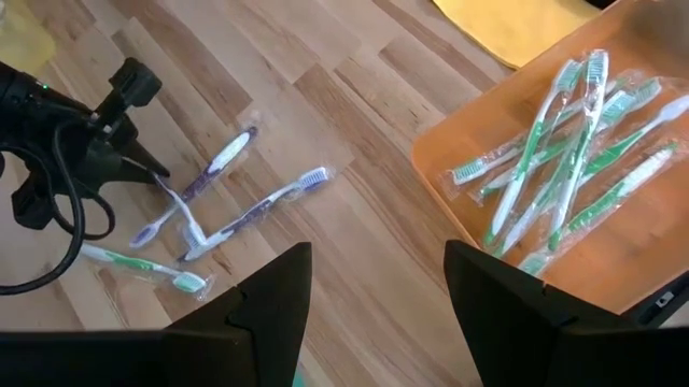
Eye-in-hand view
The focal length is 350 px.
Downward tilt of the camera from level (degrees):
73°
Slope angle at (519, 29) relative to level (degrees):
2°
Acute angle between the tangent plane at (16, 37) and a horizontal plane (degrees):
71°
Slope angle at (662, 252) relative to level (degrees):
5°
